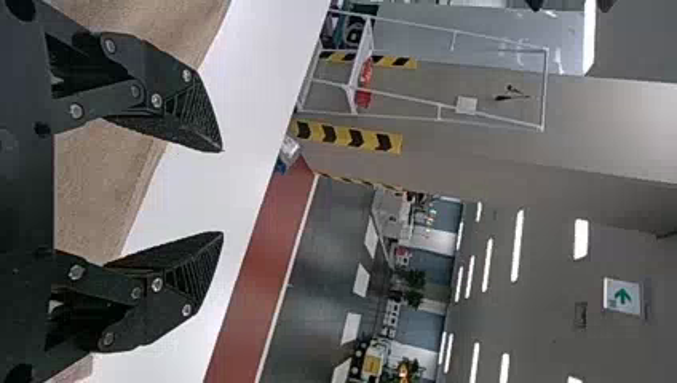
Query: Compared with the spot at pixel (x=519, y=197), is the spot at pixel (x=308, y=198) farther from the camera?
Result: Yes.
Query: From where this photo was taken, how far away is the spot at pixel (x=419, y=348)? Roughly is fine.
Result: Roughly 13.8 m.
Query: Taking depth into account, what's the distance between the spot at pixel (x=419, y=348) and the spot at pixel (x=559, y=184)? Roughly is fine.
Result: Roughly 13.3 m.
Query: Need depth of the spot at pixel (x=559, y=184) from the camera. Roughly is fine.
Result: Roughly 2.2 m.
Query: Given the spot at pixel (x=478, y=53) and the spot at pixel (x=602, y=276), return the one farther from the camera.
Result: The spot at pixel (x=602, y=276).
